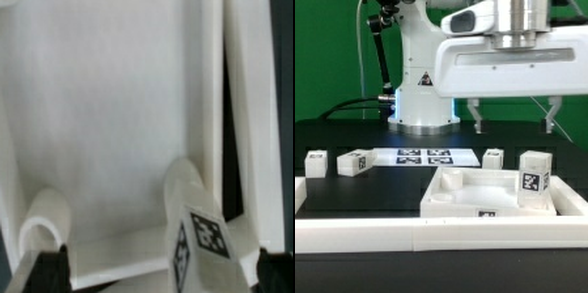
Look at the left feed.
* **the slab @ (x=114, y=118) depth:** 179 millimetres
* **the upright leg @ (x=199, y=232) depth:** 136 millimetres
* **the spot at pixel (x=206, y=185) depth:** 182 millimetres
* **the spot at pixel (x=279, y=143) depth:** 197 millimetres
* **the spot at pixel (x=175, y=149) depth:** 188 millimetres
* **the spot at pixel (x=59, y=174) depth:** 186 millimetres
